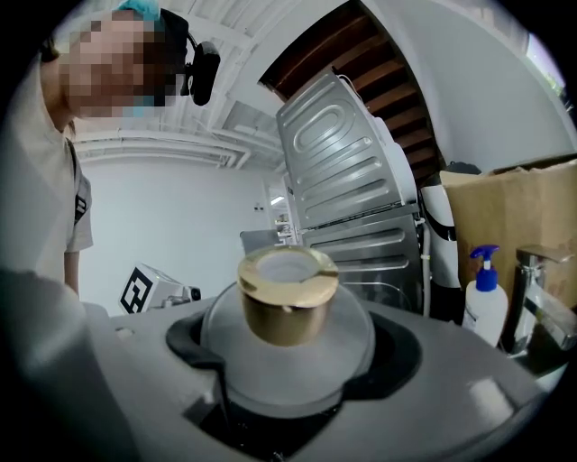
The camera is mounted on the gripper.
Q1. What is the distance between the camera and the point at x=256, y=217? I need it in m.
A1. 2.24

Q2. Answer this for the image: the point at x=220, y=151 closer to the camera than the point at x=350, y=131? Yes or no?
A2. no

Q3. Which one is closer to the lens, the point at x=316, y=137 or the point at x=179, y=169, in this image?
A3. point at x=316, y=137

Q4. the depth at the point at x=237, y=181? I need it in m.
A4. 2.15

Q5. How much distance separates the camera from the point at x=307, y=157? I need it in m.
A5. 0.65

